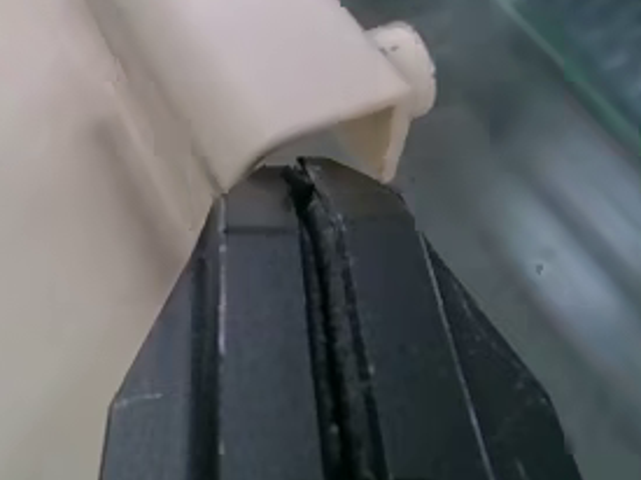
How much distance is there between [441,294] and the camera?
72 millimetres

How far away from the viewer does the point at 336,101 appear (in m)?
0.105

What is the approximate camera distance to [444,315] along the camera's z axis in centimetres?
7.0

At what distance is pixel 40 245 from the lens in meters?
0.269

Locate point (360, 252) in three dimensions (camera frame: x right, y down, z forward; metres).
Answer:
(0.003, 0.001, 0.074)

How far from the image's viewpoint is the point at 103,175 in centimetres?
29.7

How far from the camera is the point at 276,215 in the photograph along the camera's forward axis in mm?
80

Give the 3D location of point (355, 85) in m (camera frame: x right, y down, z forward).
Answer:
(0.004, -0.018, 0.107)

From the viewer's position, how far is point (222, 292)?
0.070m

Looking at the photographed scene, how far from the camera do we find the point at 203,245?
7.7 centimetres

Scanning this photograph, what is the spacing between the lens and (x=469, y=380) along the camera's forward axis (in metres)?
0.066

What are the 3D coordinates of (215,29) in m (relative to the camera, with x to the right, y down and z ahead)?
(-0.013, -0.025, 0.108)

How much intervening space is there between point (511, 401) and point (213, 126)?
0.166 feet
